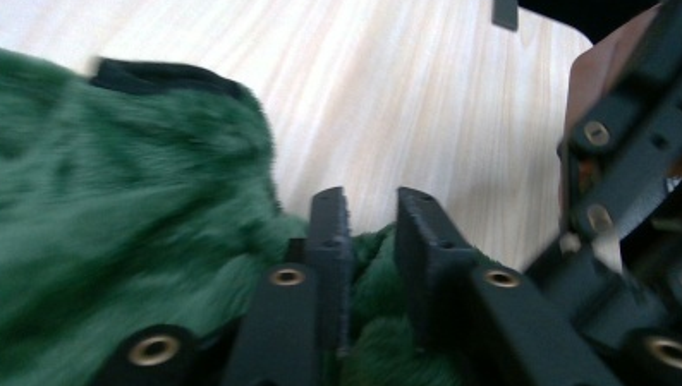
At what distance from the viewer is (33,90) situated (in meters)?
0.156

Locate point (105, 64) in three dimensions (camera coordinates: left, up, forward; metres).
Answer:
(0.077, 0.042, 0.121)

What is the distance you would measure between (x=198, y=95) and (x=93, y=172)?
0.041 m

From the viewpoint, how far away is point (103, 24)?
0.748ft

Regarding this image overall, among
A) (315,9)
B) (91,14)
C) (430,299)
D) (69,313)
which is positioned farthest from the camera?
(315,9)

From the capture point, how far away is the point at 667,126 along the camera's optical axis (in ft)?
0.309

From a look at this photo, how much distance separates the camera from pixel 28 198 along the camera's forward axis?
11.4 centimetres

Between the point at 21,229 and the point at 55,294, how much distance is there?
2.2cm

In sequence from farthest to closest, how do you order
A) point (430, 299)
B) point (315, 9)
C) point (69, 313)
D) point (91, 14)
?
point (315, 9) → point (91, 14) → point (69, 313) → point (430, 299)

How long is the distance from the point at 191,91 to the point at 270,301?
0.294 ft

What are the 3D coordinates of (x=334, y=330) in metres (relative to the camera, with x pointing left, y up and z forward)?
(0.001, -0.030, 0.080)

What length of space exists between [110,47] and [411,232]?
0.733 feet

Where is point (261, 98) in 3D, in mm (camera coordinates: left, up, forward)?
(47, 57, 224)

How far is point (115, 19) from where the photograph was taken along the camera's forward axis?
23.2 centimetres

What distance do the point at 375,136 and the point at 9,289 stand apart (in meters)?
0.180

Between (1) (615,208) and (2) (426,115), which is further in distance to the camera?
(2) (426,115)

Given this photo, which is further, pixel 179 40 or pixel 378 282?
pixel 179 40

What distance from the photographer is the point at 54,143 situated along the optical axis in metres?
0.122

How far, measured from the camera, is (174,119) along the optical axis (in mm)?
122

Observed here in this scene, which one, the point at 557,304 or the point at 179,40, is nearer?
the point at 557,304

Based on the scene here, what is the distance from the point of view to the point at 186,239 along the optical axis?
0.122 m

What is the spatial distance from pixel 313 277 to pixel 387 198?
0.458 feet

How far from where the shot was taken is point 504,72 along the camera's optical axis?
285 millimetres
